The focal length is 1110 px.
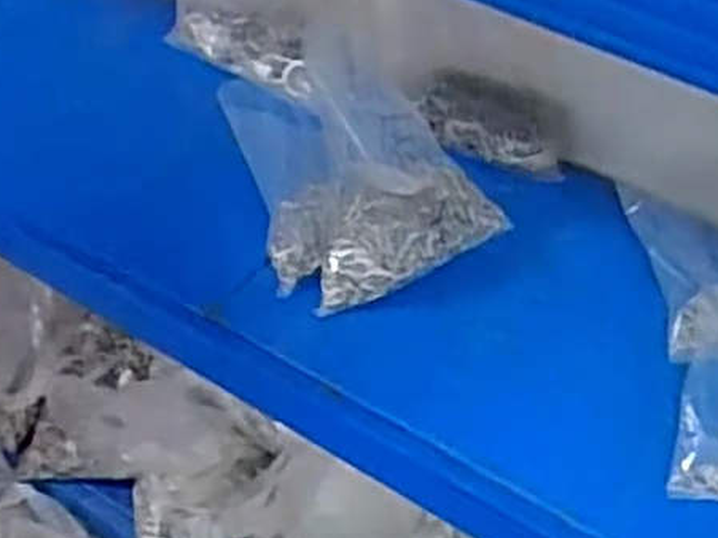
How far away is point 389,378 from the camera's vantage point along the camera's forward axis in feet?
3.081

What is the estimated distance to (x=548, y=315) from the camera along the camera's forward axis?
38.77 inches

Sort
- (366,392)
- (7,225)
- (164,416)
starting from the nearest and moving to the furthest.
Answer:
(366,392)
(7,225)
(164,416)

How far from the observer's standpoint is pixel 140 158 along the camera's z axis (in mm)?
1152

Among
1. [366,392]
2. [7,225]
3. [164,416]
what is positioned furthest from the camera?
[164,416]

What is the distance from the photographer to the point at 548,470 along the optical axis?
2.929 ft

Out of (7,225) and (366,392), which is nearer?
(366,392)

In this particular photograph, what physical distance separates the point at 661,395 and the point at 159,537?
2.127 ft

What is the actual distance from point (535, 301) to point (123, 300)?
0.375 meters

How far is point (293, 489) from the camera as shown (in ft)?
3.895

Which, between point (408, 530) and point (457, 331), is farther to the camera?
point (408, 530)

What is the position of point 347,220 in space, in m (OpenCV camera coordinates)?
(-0.010, -0.044, 0.993)

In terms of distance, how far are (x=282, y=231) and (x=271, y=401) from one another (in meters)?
0.185

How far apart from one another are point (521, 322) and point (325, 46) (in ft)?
1.269

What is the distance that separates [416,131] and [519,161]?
6.65 inches

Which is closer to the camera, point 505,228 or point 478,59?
point 505,228

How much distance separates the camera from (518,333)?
0.973 meters

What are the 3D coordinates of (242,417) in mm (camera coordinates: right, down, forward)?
(-133, 170, 1268)

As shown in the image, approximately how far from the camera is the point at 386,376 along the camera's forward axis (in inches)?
37.02

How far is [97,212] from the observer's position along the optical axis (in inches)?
43.67

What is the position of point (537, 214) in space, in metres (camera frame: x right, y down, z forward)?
(0.169, -0.052, 1.045)

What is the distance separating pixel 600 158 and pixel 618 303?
0.945 ft

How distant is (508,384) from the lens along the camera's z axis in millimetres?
948
